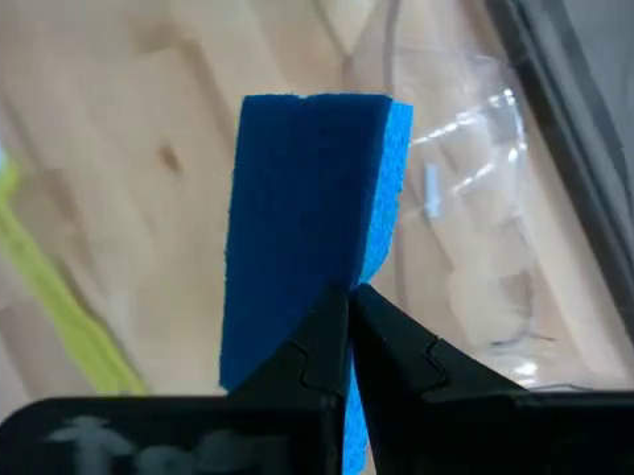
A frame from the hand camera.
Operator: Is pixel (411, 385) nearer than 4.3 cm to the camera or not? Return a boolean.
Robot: False
